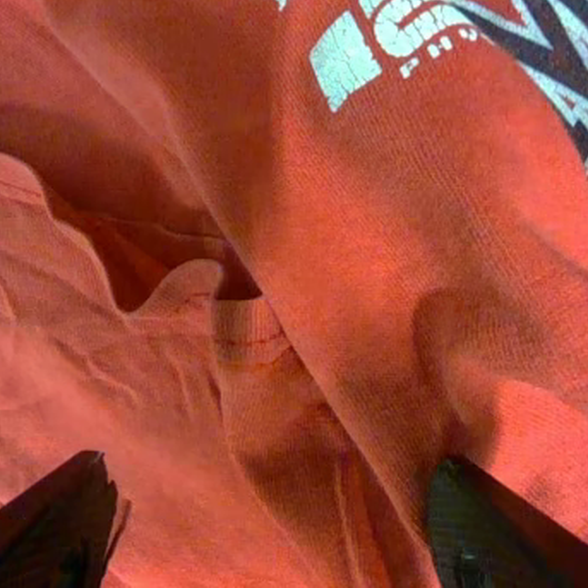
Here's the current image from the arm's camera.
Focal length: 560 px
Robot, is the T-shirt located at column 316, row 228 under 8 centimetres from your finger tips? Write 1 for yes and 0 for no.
1
